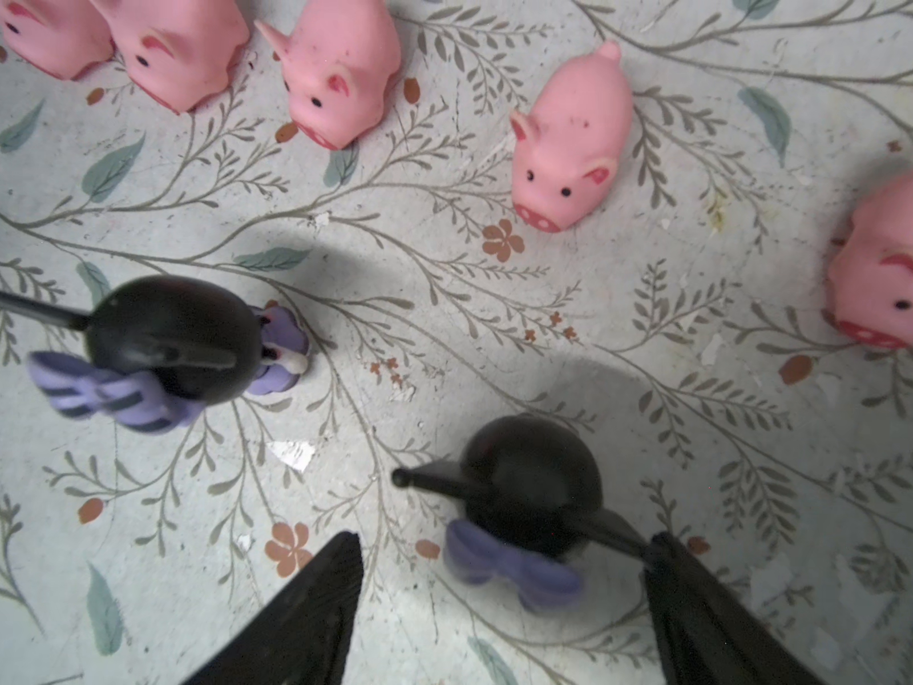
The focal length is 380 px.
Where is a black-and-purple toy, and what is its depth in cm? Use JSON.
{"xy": [184, 348], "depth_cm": 8.8}
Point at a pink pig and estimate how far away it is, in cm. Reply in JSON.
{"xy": [910, 269], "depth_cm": 10.0}
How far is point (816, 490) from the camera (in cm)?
11.8
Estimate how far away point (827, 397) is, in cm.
12.0
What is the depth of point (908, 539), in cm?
11.5
